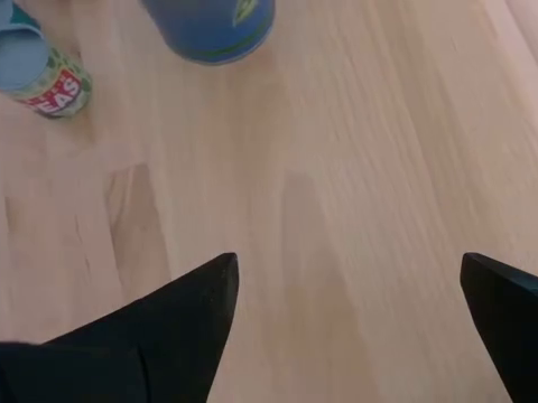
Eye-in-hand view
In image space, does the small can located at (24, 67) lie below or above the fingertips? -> above
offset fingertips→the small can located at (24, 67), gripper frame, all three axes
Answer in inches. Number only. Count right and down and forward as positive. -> -10.5, -2.3, 9.3
